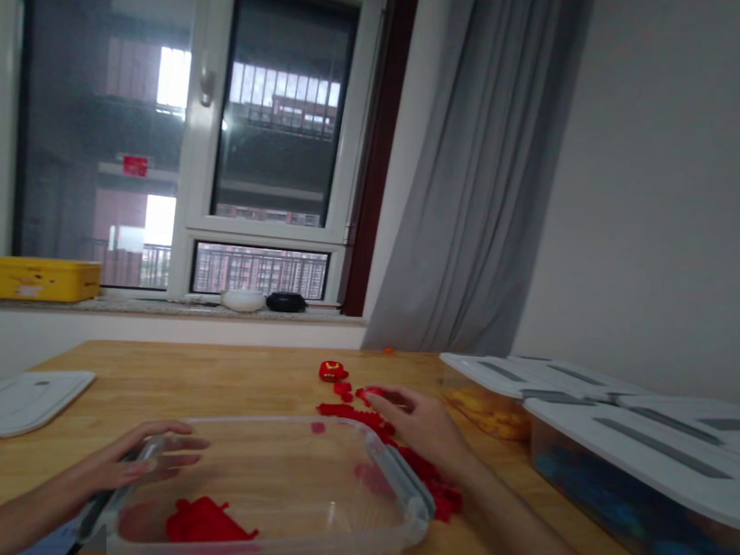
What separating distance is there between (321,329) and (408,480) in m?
0.723

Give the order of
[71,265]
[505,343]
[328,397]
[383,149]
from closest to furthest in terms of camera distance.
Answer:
[328,397]
[71,265]
[383,149]
[505,343]

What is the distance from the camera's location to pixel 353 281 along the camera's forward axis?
101.6cm

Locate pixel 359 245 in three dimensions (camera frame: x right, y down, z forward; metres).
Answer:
(-0.044, -0.148, 1.028)

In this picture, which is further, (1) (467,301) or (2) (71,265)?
(1) (467,301)

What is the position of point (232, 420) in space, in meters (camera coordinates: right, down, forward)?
(-0.234, 0.329, 0.448)

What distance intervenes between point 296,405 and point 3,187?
1.185 m

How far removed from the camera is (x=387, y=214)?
102.2 centimetres

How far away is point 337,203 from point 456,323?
0.725m

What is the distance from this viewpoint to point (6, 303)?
23.60 inches

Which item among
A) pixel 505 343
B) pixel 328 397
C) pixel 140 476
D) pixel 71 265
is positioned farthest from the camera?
pixel 505 343

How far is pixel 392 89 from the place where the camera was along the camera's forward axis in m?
1.023

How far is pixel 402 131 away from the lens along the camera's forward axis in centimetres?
101.8

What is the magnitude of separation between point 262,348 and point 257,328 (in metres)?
0.097

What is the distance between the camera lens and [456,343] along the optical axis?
114.4cm

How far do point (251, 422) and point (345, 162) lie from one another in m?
1.110

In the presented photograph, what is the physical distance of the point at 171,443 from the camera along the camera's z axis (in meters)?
0.256

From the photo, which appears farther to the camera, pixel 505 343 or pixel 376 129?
pixel 505 343

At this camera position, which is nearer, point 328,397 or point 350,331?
point 328,397

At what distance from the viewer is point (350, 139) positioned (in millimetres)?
1098

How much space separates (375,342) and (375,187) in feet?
2.360

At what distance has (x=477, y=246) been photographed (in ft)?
3.516

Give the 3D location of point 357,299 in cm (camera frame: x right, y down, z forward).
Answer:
(-5.0, 10.2, 101.8)
